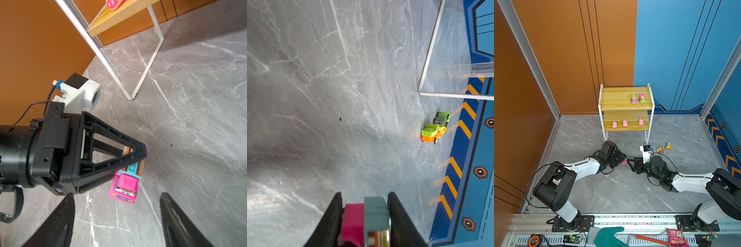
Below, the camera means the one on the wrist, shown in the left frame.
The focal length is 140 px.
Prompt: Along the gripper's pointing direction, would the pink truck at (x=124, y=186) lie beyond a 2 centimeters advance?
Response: Yep

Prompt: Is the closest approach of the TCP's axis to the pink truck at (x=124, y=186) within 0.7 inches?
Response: Nope

